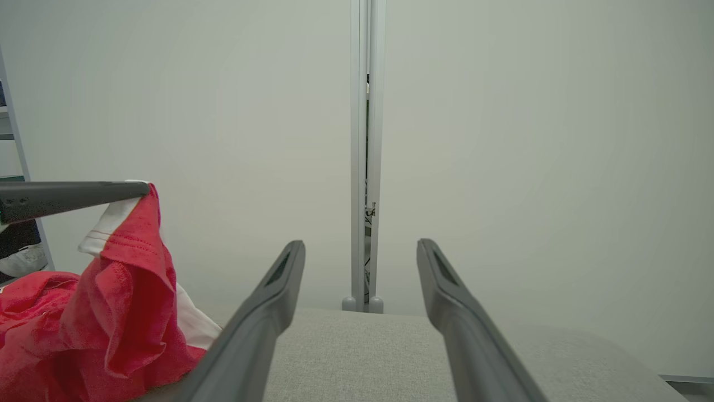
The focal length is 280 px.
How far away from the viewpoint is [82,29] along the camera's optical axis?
0.641m

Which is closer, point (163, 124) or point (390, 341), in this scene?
point (390, 341)

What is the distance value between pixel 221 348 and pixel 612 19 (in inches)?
31.85

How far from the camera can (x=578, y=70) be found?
55.6cm

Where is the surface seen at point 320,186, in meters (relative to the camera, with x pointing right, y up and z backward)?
(-0.089, 0.034, -0.681)

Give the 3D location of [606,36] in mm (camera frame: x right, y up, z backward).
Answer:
(498, 329, -533)

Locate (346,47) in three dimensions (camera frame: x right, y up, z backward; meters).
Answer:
(-0.023, 0.331, -0.598)

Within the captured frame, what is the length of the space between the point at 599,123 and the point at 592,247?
0.893 feet

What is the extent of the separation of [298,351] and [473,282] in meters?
0.483

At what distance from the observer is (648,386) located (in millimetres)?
304

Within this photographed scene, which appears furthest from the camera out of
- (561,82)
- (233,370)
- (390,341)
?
(561,82)

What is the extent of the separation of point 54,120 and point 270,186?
0.628 meters

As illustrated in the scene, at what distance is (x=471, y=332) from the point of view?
0.071 metres

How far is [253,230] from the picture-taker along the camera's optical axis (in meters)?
0.723

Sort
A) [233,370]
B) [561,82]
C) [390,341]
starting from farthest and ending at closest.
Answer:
[561,82] > [390,341] > [233,370]

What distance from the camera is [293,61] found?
61.4 centimetres

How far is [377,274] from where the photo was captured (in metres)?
0.719

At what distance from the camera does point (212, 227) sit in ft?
2.404

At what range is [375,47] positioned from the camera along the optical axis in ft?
1.951

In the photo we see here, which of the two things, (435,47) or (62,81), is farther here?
(62,81)

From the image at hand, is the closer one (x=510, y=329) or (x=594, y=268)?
(x=510, y=329)

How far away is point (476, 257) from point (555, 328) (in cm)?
24.8

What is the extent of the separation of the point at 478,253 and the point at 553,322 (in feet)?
0.823
